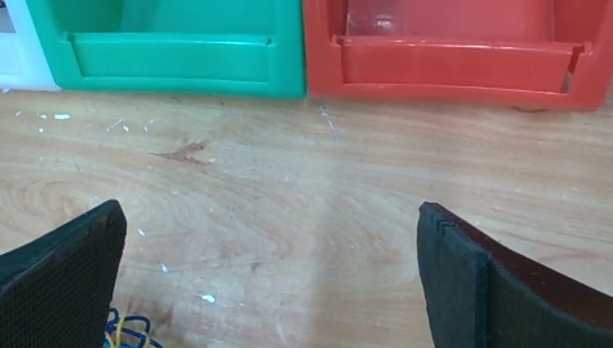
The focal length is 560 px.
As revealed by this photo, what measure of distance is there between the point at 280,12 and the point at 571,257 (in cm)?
16.0

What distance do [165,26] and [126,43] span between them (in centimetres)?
5.3

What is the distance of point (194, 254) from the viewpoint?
0.267m

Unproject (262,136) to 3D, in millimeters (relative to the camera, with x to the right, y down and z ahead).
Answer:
(-22, -18, 274)

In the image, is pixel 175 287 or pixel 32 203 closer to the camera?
pixel 175 287

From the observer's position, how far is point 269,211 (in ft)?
0.872

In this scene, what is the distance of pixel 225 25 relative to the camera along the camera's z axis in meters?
0.288

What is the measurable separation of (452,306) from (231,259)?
16.0cm

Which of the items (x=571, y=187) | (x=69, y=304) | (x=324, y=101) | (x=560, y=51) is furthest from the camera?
(x=324, y=101)

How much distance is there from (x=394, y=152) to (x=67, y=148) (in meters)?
0.167

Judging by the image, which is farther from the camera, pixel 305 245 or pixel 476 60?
pixel 305 245

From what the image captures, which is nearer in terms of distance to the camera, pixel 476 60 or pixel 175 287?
pixel 476 60

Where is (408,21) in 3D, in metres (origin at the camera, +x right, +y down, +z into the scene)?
(0.050, -0.075, 0.273)

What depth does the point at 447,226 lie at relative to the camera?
12.4 cm

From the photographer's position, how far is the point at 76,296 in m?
0.115

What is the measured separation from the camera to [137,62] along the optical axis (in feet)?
0.815

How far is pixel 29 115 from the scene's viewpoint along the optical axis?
297 millimetres

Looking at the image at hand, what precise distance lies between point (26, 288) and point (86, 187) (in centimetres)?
20.0

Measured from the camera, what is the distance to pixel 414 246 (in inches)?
9.95

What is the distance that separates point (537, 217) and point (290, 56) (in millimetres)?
128

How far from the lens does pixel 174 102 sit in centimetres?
28.5

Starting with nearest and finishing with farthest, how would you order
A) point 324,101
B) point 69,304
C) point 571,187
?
point 69,304 < point 571,187 < point 324,101

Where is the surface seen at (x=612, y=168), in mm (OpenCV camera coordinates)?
(133, -3, 247)
